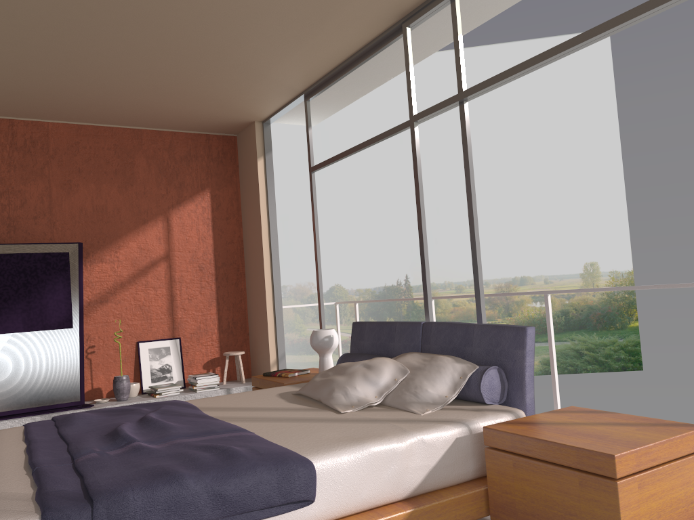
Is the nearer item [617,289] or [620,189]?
[617,289]

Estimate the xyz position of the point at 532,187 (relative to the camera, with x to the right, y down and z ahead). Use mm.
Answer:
(6980, -2744, 22634)

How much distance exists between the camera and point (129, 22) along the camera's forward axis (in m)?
4.18

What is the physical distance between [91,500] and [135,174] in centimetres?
518

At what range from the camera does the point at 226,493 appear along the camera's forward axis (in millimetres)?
2002

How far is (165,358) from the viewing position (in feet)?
21.3

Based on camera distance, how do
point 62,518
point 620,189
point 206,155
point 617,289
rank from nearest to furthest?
1. point 62,518
2. point 617,289
3. point 206,155
4. point 620,189

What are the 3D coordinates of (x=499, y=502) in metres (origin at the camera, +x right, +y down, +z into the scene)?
(0.62, 0.99, 2.46)

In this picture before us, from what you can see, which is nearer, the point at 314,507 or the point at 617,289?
the point at 314,507

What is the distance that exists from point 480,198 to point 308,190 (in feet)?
22.2

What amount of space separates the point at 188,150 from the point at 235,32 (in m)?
2.65

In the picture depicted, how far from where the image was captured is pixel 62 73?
4.99 metres

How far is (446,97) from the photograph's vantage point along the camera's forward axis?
23.3 metres

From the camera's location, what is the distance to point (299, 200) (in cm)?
2403

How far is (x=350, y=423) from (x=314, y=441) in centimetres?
33

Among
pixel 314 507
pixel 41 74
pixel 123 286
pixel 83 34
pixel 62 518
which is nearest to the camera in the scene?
pixel 62 518

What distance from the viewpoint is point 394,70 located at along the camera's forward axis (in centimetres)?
545

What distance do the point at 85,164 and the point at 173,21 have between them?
266 cm

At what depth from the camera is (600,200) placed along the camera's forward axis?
22.2 metres

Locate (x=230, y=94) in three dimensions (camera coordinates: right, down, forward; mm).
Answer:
(-1118, -1593, 5779)

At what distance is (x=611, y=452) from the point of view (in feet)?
6.63

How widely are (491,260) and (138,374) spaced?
18112 millimetres

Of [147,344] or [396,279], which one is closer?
[147,344]
